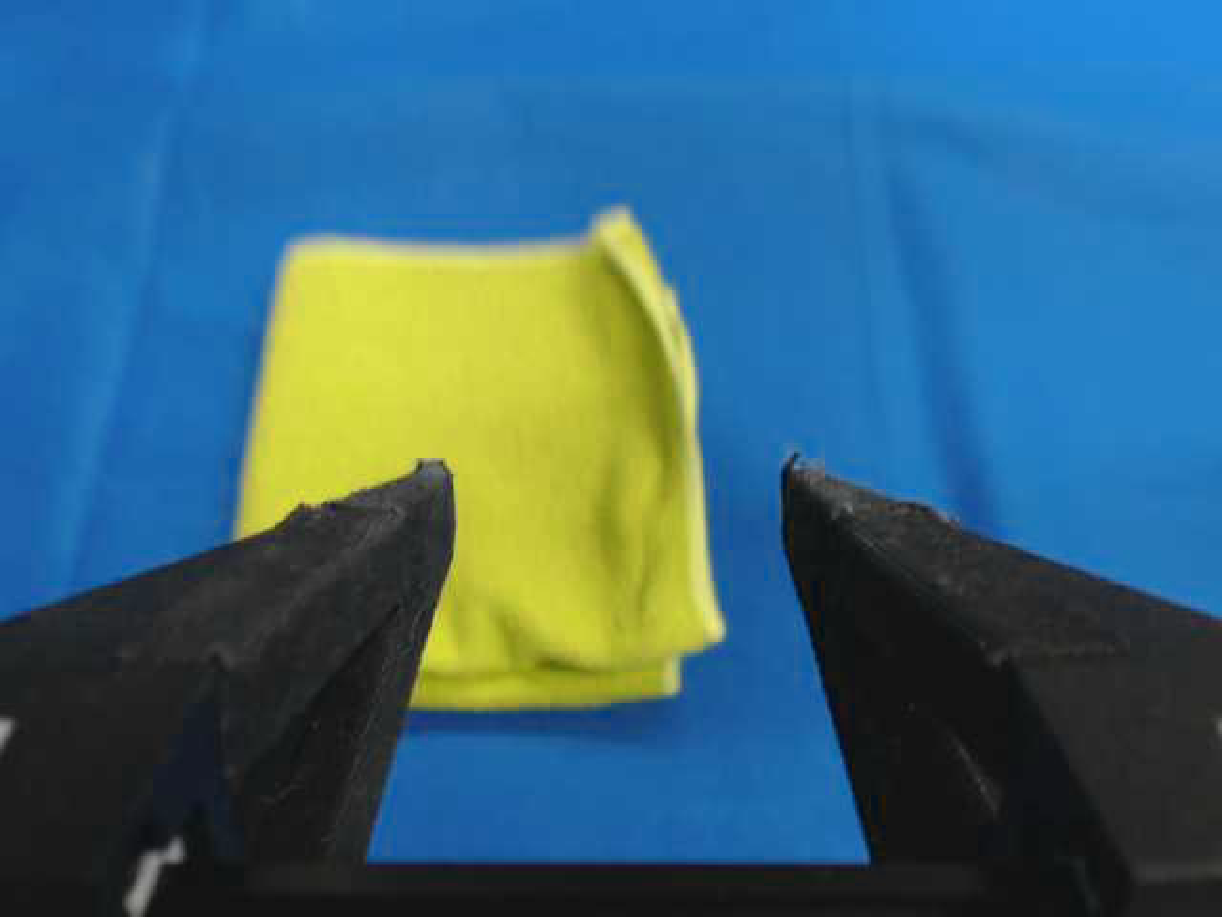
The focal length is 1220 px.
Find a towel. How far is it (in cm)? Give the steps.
Pixel: (531, 363)
Opposite edges: (241, 492), (697, 448)
Apparent span = √((697 - 241)² + (492 - 448)²) = 458 px
True span ≈ 14.1 cm
Distance from the camera = focal length × true span / apparent span = 1220 × 14.1 / 458 = 37.6 cm
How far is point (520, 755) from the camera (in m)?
0.35
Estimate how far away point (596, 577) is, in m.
0.35
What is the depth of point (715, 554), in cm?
37.6
